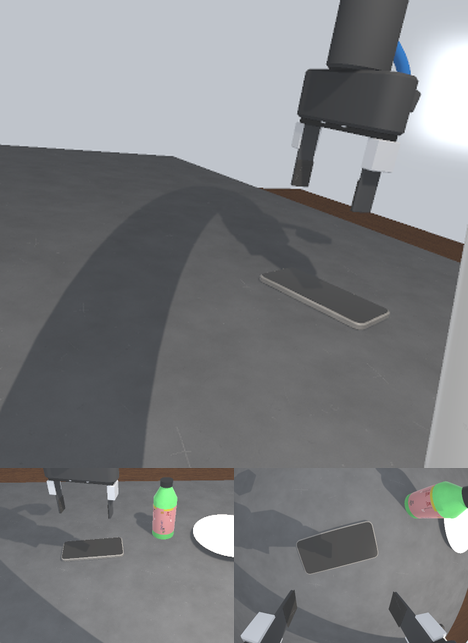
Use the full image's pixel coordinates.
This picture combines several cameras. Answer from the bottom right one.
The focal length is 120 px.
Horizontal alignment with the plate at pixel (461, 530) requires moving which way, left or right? Right.
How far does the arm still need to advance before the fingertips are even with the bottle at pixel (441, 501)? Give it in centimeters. Approximately 1.7 centimeters.
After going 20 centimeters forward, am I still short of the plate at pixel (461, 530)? No.
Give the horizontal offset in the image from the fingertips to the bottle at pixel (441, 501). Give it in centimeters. Right: 13.1 centimeters.
